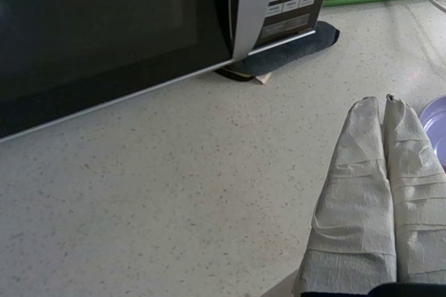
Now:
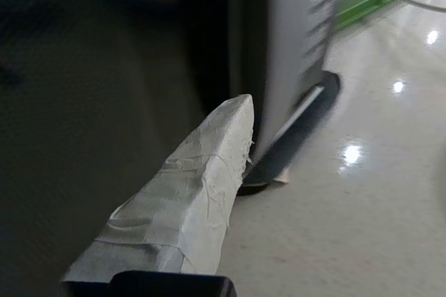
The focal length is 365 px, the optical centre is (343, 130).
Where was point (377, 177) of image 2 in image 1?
[329, 107]
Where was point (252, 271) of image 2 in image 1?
[213, 121]
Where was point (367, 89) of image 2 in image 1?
[359, 50]
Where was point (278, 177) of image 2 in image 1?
[259, 77]
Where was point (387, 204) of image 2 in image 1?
[326, 125]
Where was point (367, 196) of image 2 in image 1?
[315, 115]
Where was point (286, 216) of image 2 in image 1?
[252, 103]
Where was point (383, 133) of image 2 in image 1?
[353, 83]
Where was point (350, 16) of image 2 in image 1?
out of view
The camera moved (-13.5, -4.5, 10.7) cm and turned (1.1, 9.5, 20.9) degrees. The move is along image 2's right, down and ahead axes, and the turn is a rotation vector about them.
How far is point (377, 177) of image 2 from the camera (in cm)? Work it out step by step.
Match in image 1: (329, 107)
Lens distortion: small
With the camera's turn undone = (329, 107) rotated by (-1.1, -9.5, -20.9) degrees = (263, 131)
Disparity in x = 263 - 377 = -114 px
Pixels from centre = 263 - 343 = -80 px
Depth = (focal length × move right - pixels from centre × move ahead) / disparity = (365 × (-13.5) - (-80) × 10.7) / (-114) = (-4927.5 - (-856)) / (-114) = -4071.5 / (-114) = 35.7 cm
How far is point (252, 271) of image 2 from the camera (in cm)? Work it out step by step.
Match in image 1: (213, 121)
Lens distortion: small
With the camera's turn undone = (213, 121) rotated by (-1.1, -9.5, -20.9) degrees = (148, 190)
Disparity in x = 148 - 252 = -104 px
Pixels from centre = 148 - 343 = -195 px
Depth = (focal length × move right - pixels from centre × move ahead) / disparity = (365 × (-13.5) - (-195) × 10.7) / (-104) = (-4927.5 - (-2086.5)) / (-104) = -2841 / (-104) = 27.3 cm
